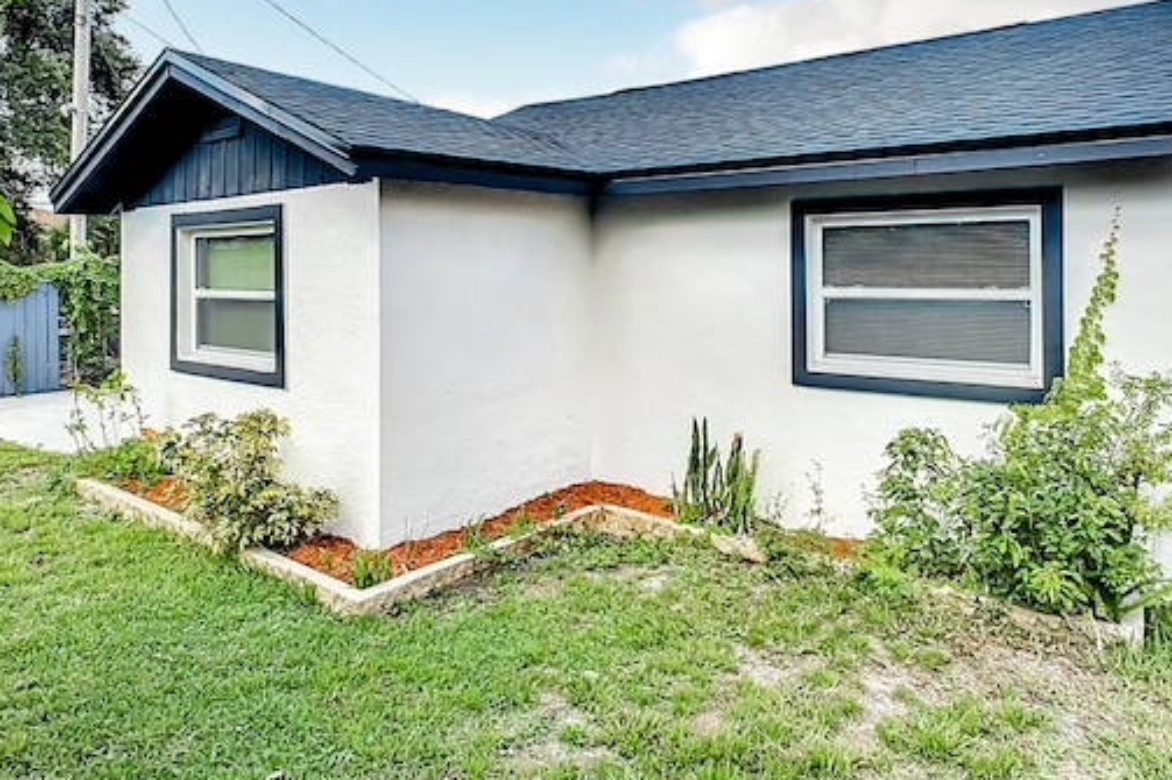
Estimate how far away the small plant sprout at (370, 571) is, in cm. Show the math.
Edge pixels: (347, 572), (393, 572)
Physical size ≈ 30.9 cm
Size in pixels = 393 - 347 = 46 px
Focal length ≈ 750 px
Distance = focal length * physical size / size in pixels = 750 * 30.9 / 46 = 503.8 cm
